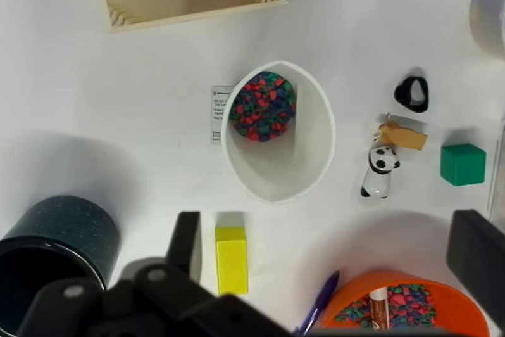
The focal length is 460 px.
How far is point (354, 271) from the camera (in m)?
0.491
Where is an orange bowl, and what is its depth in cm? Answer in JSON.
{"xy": [461, 318], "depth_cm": 47.9}
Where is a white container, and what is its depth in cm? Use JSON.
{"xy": [278, 166], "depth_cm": 36.8}
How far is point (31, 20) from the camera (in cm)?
38.7
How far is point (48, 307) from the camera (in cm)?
10.1
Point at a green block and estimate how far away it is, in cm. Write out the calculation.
Pixel: (463, 158)
Opposite edges: (463, 144), (463, 185)
Size in pixels = 185 - 144 = 41 px
Physical size ~ 3.8 cm
Distance = focal length * physical size / size in pixels = 460 * 3.8 / 41 = 42.6 cm
